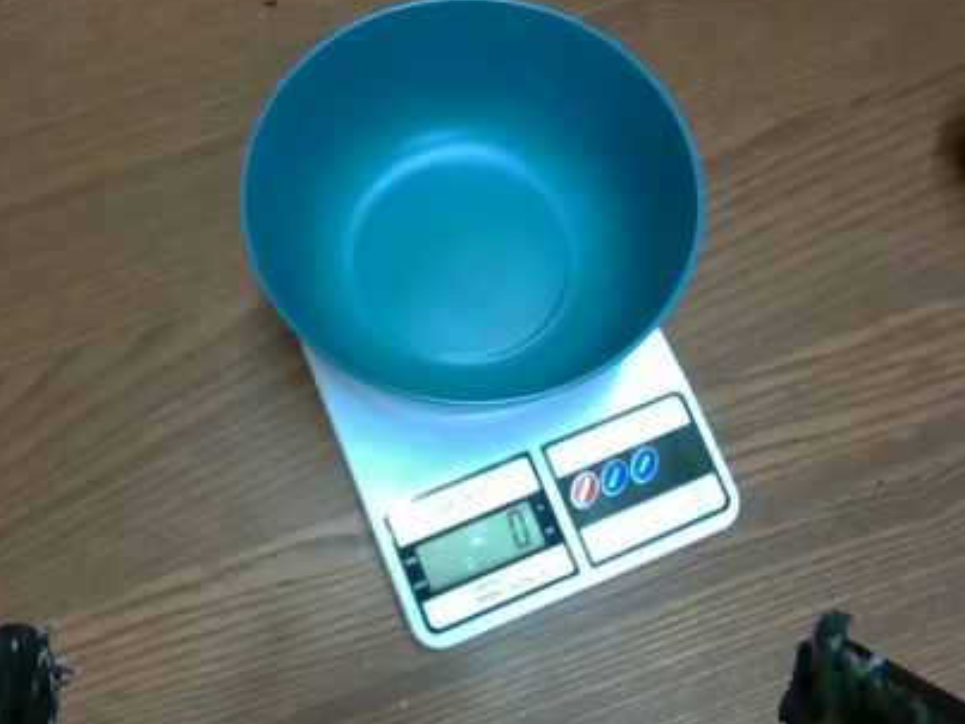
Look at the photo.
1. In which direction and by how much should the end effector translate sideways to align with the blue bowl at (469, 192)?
right by 1.7cm
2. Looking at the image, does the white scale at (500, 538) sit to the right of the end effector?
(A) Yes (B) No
(A) Yes
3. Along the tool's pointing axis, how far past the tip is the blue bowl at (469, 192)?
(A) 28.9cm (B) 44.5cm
(A) 28.9cm
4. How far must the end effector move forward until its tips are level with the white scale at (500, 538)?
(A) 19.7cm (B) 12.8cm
(A) 19.7cm
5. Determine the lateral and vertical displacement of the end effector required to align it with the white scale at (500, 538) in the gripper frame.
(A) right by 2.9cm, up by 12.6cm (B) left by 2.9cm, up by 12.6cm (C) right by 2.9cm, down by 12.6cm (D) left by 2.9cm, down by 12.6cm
(C) right by 2.9cm, down by 12.6cm
